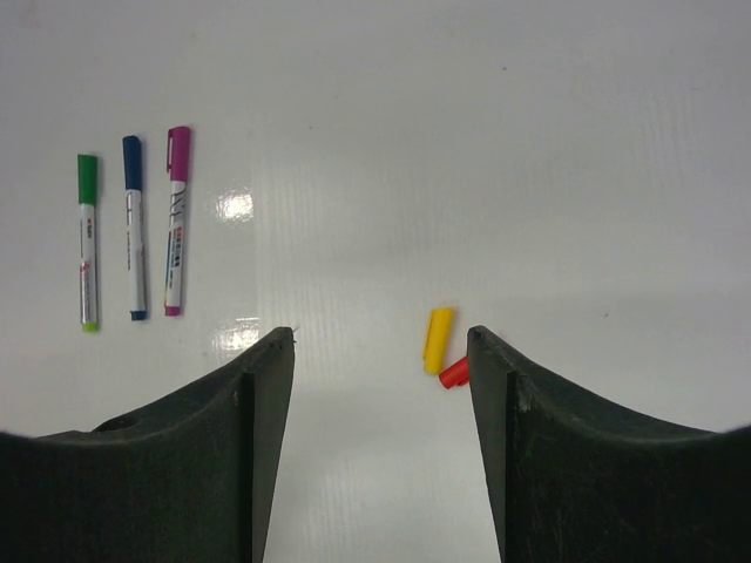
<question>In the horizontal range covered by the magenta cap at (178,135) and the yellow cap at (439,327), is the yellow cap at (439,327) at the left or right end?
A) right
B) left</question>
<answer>A</answer>
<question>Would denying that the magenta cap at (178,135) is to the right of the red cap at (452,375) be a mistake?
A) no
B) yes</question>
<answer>A</answer>
